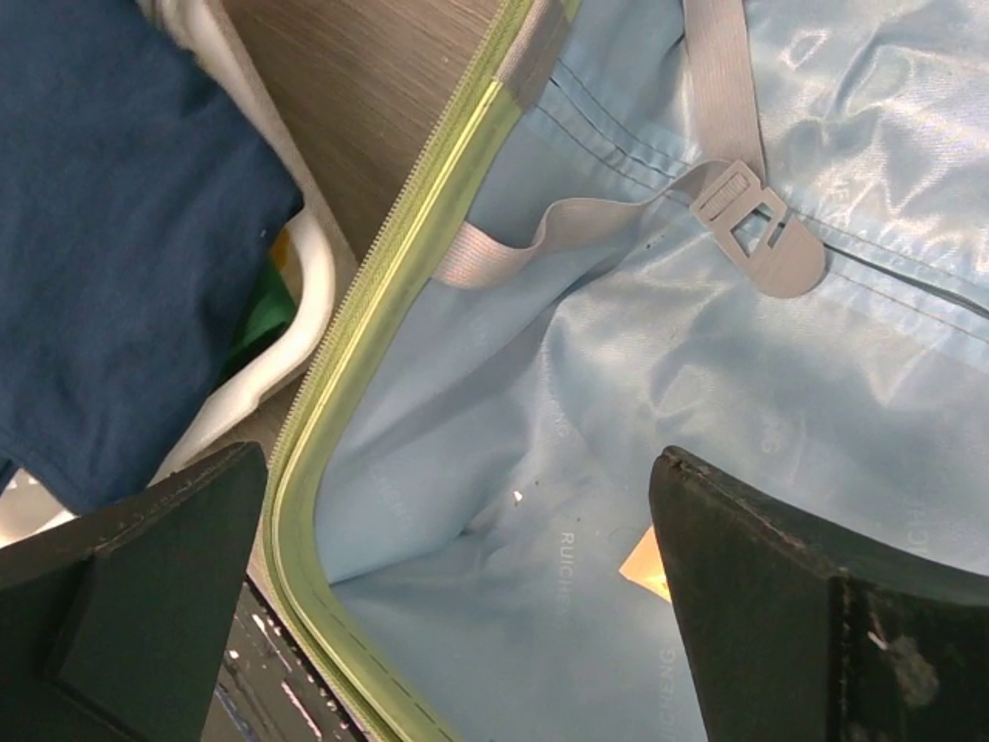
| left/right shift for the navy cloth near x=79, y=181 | Left: 16.5 cm |
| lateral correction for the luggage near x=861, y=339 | Right |
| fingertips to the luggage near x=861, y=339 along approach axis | 9.5 cm |
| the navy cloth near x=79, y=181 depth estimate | 28.9 cm |
